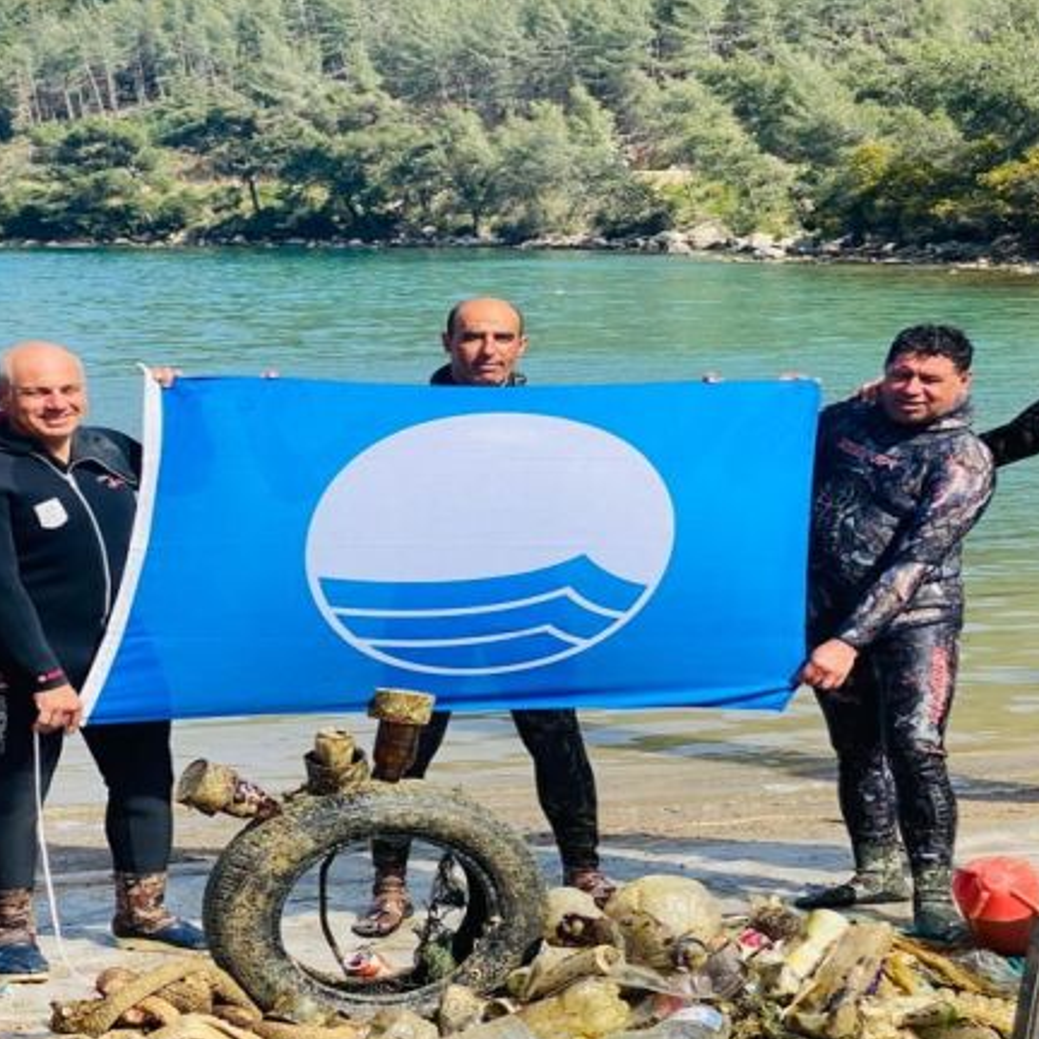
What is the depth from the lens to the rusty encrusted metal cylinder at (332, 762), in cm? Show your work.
Opposite edges: (303, 762), (369, 762)
True size parallel to the image plane ≈ 16.5 cm
Size in the image = 369 − 303 = 66 px
Focal length ≈ 2390 px
Distance from the camera = focal length × true size / size in the image = 2390 × 16.5 / 66 = 597.5 cm
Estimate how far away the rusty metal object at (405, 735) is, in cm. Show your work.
Opposite edges: (395, 688), (395, 782)
True size parallel to the image plane ≈ 23.8 cm
Size in the image = 782 − 688 = 94 px
Distance from the camera = focal length × true size / size in the image = 2390 × 23.8 / 94 = 605.1 cm
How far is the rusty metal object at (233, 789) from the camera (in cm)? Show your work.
Opposite edges: (179, 777), (278, 810)
True size parallel to the image plane ≈ 25.5 cm
Size in the image = √((278 − 179)² + (810 − 777)²) = 104 px
Distance from the camera = focal length × true size / size in the image = 2390 × 25.5 / 104 = 586.0 cm
